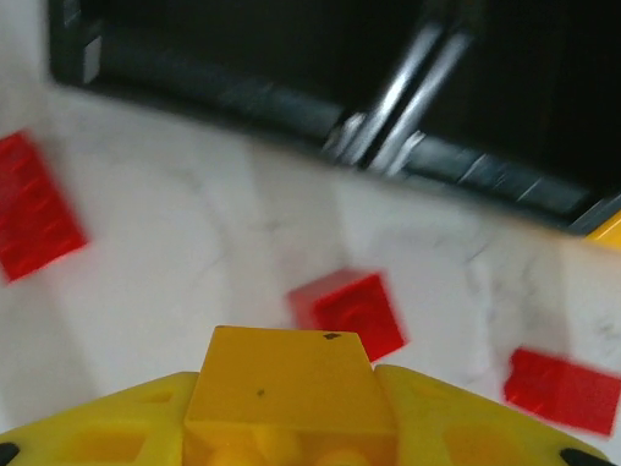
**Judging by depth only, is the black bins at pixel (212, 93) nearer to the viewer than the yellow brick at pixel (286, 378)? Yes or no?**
no

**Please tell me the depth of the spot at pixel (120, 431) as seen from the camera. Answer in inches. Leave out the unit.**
2.7

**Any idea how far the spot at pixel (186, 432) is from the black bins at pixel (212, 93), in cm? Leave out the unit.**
13.3

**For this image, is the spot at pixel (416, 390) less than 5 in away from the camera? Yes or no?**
yes

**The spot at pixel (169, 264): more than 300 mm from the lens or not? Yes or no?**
no

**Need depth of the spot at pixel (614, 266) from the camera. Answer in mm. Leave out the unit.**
280

